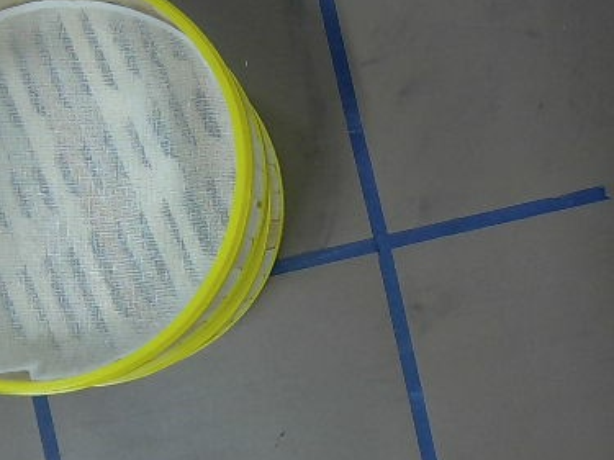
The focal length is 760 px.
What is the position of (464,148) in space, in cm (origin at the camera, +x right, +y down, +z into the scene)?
(10.5, -5.5, 49.7)

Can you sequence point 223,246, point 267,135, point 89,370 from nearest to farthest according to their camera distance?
1. point 223,246
2. point 89,370
3. point 267,135

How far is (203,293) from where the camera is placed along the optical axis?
37.9 cm

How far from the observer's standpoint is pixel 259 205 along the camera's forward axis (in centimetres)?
41.3

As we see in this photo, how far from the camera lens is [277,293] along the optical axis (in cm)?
51.1

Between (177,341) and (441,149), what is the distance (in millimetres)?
215

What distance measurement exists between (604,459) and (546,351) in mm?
83

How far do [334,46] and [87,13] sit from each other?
0.157m

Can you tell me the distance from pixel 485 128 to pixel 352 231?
0.369ft

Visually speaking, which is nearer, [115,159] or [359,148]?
[115,159]

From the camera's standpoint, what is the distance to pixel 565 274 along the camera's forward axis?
49.3 cm

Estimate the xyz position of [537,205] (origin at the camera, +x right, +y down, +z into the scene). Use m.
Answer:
(0.154, -0.016, 0.493)

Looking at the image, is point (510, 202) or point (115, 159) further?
point (510, 202)

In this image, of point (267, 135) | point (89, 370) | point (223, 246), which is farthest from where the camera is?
point (267, 135)

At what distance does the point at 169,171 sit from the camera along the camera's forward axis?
0.425m

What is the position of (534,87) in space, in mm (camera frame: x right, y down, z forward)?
(152, -95, 492)

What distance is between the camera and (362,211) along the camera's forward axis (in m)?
0.504

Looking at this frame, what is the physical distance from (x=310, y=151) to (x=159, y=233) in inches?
5.04

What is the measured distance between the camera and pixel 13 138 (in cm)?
43.5

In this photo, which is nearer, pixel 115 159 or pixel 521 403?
pixel 115 159

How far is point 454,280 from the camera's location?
0.500m

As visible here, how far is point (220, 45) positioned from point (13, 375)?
9.47 inches

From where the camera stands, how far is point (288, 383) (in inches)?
20.14
